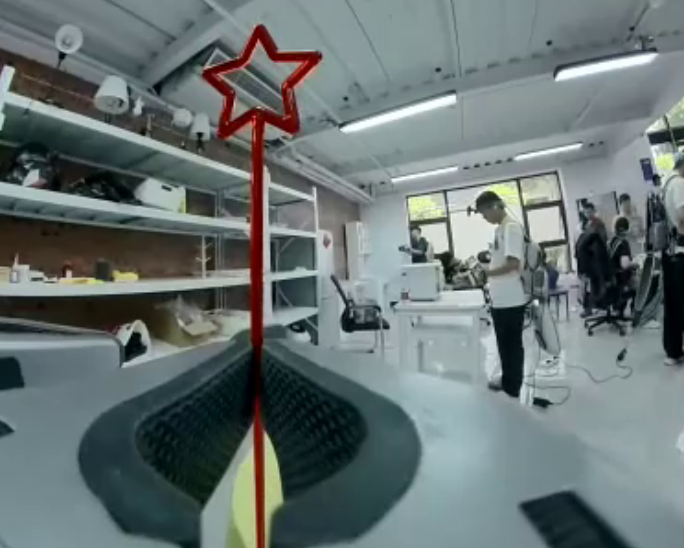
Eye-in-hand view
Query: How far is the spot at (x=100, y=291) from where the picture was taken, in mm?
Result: 1114 millimetres.
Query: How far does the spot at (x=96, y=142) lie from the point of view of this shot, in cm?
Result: I'd say 112.1 centimetres.
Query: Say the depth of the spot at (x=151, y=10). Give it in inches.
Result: Somewhere near 44.2 inches.
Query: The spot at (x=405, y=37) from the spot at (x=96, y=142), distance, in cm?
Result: I get 272.1 centimetres.
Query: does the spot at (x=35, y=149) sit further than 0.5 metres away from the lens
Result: yes
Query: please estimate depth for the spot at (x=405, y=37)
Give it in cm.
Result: Close to 202.8 centimetres.
